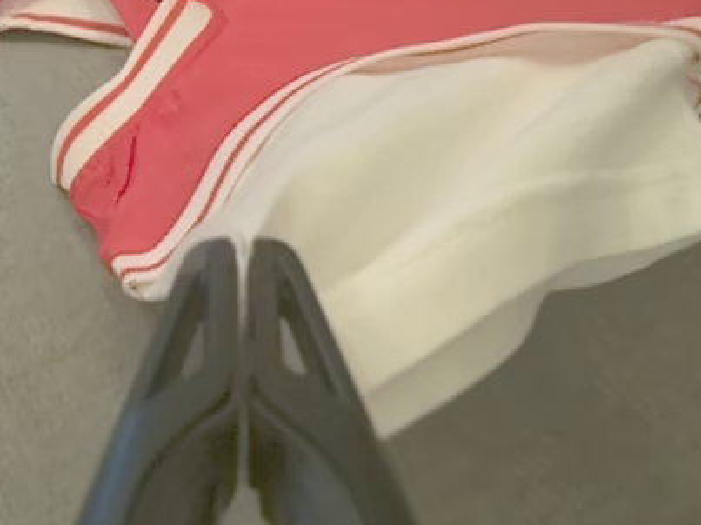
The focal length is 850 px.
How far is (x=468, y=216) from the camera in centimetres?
14.7

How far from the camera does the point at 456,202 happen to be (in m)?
0.153

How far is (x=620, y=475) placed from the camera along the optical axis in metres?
0.215

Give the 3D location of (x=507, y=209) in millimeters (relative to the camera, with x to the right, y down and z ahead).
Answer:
(26, -9, 148)

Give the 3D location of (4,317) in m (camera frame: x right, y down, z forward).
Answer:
(-0.095, 0.016, 0.226)

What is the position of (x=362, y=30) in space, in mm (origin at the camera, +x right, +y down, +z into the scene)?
(4, -79, 289)

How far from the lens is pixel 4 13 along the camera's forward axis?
0.327m

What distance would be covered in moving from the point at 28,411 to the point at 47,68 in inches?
6.03

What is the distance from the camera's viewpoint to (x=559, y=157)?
16.0cm

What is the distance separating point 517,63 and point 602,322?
0.290 feet

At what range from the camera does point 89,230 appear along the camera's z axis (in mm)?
249

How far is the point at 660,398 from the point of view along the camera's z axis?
22.9cm

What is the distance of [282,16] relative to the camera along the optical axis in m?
0.305

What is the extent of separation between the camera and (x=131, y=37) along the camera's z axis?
31.0cm

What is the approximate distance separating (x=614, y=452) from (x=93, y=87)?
8.17 inches

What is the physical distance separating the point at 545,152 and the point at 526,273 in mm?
27
